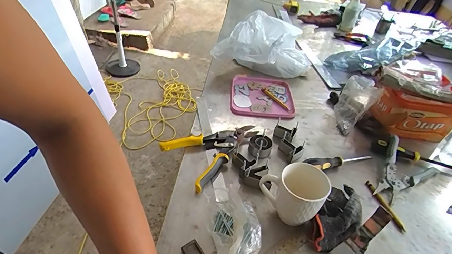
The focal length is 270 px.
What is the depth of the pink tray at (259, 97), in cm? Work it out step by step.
Endpoints: (230, 94), (293, 101)
Physical span ~ 19.7 cm
Span in pixels = sqrt((293 - 230)**2 + (101 - 94)**2) = 63 px
Depth = focal length * physical span / span in pixels = 270 * 19.7 / 63 = 84.4 cm
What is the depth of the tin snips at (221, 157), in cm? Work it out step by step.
Endpoints: (195, 182), (258, 131)
Physical span ~ 19.4 cm
Span in pixels = sqrt((258 - 195)**2 + (182 - 131)**2) = 81 px
Depth = focal length * physical span / span in pixels = 270 * 19.4 / 81 = 64.7 cm
